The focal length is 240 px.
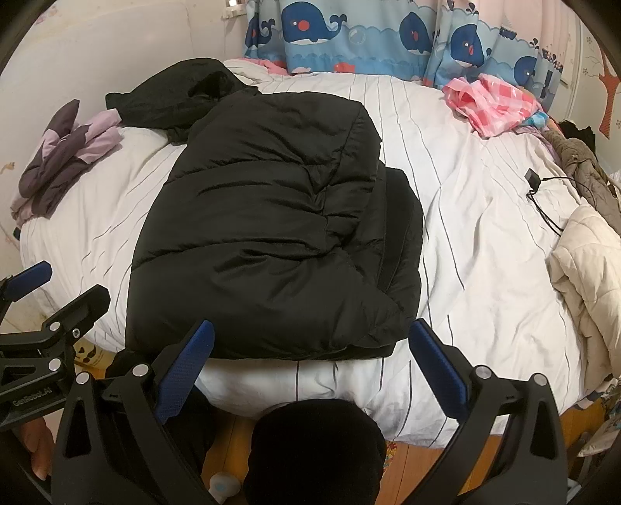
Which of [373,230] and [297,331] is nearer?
[297,331]

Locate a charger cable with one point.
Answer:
[533,180]

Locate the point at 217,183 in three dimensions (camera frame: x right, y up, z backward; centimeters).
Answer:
(-10.5, 7.9, -24.8)

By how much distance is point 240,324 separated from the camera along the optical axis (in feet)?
0.56

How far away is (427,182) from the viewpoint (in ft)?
1.63

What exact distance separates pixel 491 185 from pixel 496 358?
453 mm

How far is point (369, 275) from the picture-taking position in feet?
0.82

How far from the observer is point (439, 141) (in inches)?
23.80

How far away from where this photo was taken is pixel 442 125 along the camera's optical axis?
67.2 cm

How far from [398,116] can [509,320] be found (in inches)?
28.65

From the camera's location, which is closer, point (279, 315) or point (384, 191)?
point (279, 315)

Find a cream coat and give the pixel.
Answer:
[582,264]

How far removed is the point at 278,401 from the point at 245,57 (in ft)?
5.42

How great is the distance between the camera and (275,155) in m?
0.27

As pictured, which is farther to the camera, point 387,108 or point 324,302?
point 387,108

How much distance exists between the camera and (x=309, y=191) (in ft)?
0.87

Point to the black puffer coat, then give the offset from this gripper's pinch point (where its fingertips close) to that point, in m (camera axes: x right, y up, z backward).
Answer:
(264, 217), offset (-0.045, 0.070, -0.090)

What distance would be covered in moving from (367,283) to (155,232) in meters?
0.23

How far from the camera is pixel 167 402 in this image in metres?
0.06

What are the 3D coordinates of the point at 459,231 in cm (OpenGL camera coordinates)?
(29.3, 4.6, -41.2)

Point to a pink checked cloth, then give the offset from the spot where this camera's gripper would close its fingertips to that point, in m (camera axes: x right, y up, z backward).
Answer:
(493, 105), offset (0.795, 0.691, -0.543)
